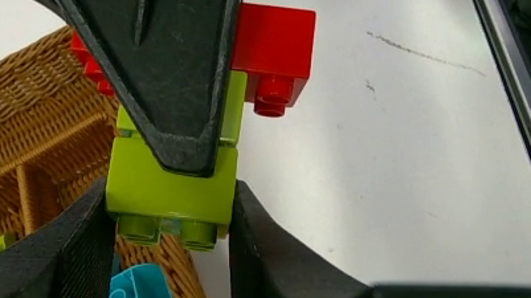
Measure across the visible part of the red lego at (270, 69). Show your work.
Real size ≈ 3.1 cm
Edges: (265, 115), (278, 7)
Size in pixels = √((278 - 265)² + (115 - 7)²) = 109 px
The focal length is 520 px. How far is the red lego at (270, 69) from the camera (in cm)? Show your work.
Depth = focal length × real size / size in pixels = 520 × 3.1 / 109 = 14.8 cm
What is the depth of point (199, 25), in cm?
12.8
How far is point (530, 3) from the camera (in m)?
0.358
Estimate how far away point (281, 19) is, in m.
0.138
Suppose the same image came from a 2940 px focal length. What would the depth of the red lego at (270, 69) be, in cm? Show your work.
Depth = focal length × real size / size in pixels = 2940 × 3.1 / 109 = 83.6 cm
